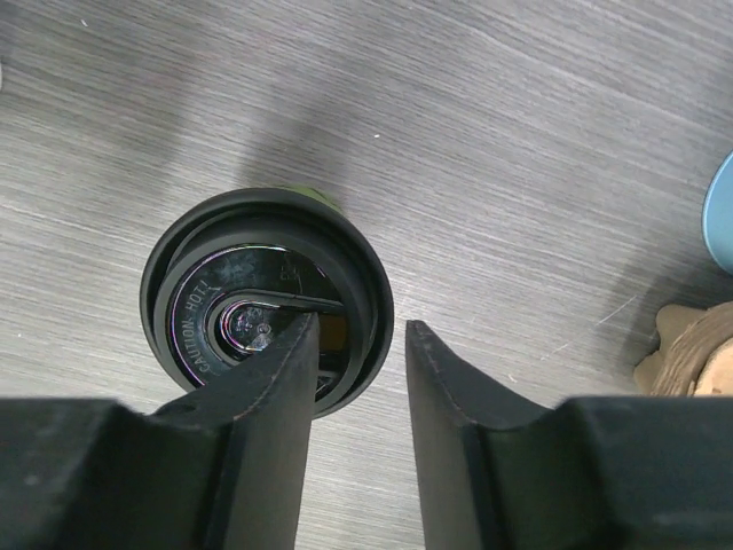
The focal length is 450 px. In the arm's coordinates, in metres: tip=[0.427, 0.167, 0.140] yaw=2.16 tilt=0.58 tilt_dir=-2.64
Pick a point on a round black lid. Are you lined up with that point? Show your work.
Round black lid: pixel (218, 298)
Where the gripper would land: (359, 328)
Gap right in the image ≈ -0.045 m
Gap up in the image ≈ 0.011 m
Image right, in the arm's axes = (cos(yaw), sin(yaw)) = (cos(2.16), sin(2.16)) = (-0.556, 0.831)
Image up, in the arm's axes = (-sin(yaw), cos(yaw)) = (-0.831, -0.556)
Move = gap right · image right + gap up · image up = -0.045 · (-0.556, 0.831) + 0.011 · (-0.831, -0.556) = (0.016, -0.044) m
New position = tip + move = (0.427, 0.167) + (0.016, -0.044) = (0.443, 0.123) m
Length of the move = √(0.016² + (-0.044)²) = 0.047 m
Lined up (within 0.02 m)? 0.047 ≥ 0.02, so no
